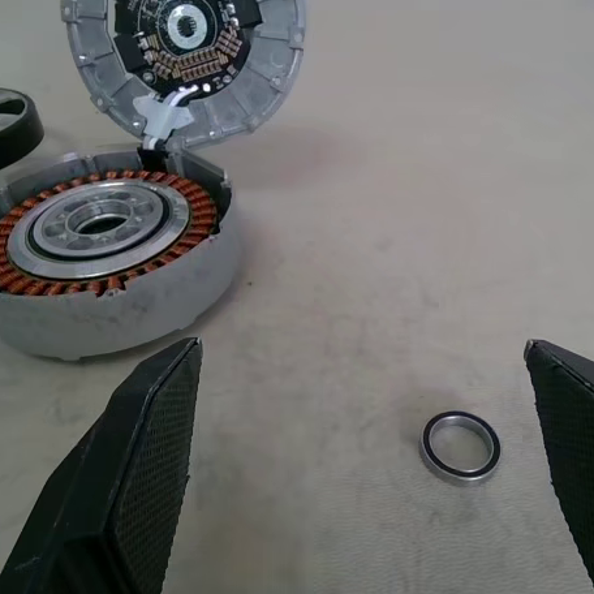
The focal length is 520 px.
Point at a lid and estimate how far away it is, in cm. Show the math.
Pixel: (188, 56)
Endpoints: (76, 59), (300, 59)
Size in the image = 300 - 76 = 224 px
Real size ~ 8.5 cm
Depth = focal length * real size / size in the image = 520 * 8.5 / 224 = 19.7 cm
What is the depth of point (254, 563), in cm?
11.0
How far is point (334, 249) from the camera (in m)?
0.19
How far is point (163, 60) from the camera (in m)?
0.19
